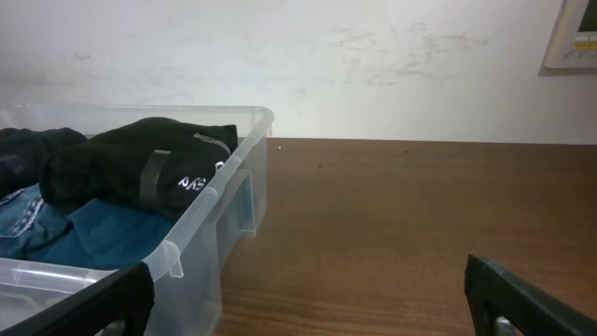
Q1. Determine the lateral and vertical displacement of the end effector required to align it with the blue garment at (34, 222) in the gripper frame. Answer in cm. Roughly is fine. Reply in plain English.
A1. The in-plane displacement from the gripper axis to the blue garment at (34, 222) amounts to 21 centimeters to the left and 7 centimeters down.

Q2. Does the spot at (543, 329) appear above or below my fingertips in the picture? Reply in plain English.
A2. The spot at (543, 329) appears below the fingertips in the picture.

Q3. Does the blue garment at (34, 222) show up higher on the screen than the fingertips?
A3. Yes.

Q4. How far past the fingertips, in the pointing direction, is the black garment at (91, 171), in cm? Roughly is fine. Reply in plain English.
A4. Approx. 14 centimeters.

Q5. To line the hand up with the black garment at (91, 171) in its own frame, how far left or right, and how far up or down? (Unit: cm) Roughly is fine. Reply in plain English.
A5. Shift 16 centimeters to the left and 3 centimeters down.

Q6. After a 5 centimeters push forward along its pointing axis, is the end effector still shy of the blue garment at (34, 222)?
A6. Yes.

